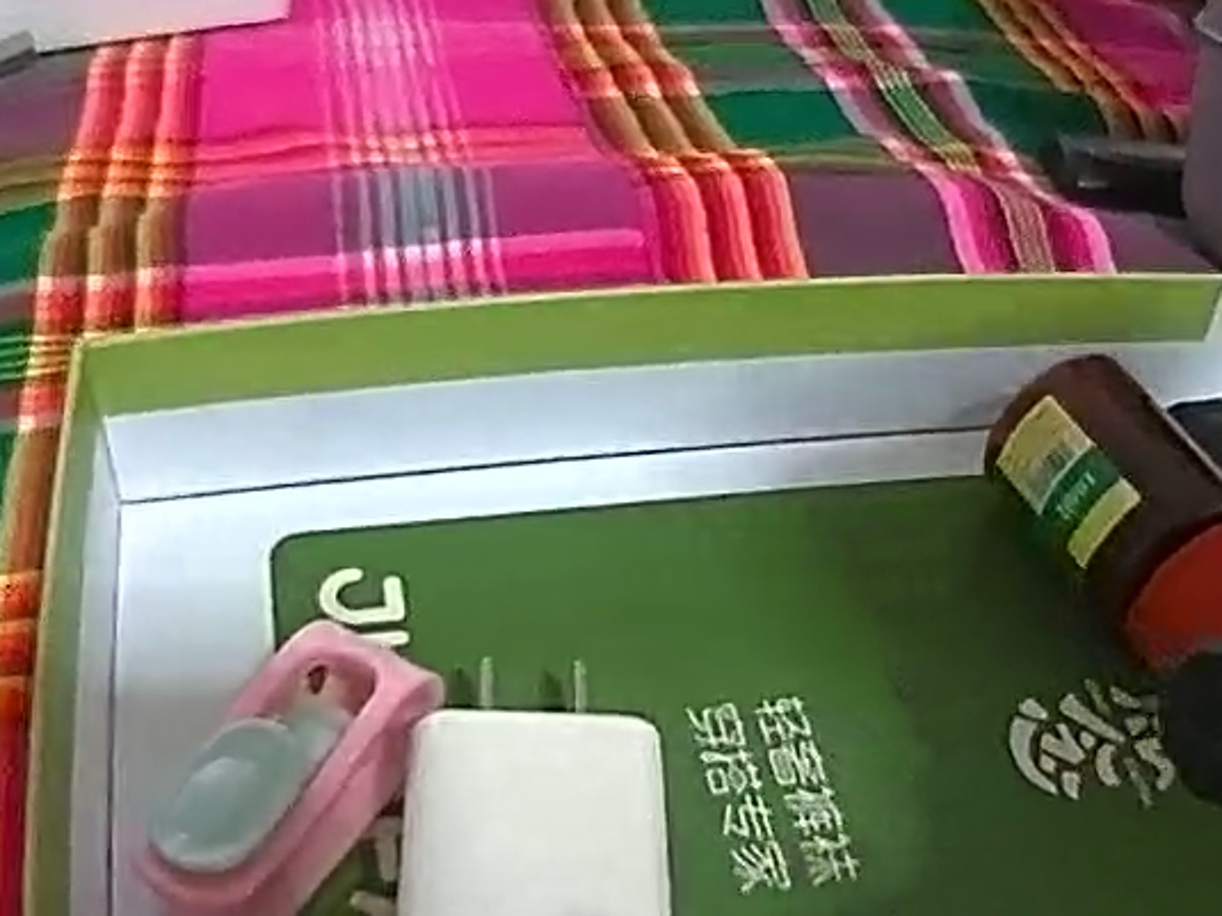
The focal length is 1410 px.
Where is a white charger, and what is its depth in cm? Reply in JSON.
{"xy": [528, 866], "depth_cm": 16.3}
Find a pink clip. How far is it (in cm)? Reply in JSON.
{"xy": [197, 908], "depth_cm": 16.2}
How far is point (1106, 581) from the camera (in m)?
0.20
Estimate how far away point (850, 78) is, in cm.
34.8
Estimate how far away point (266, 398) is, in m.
0.22
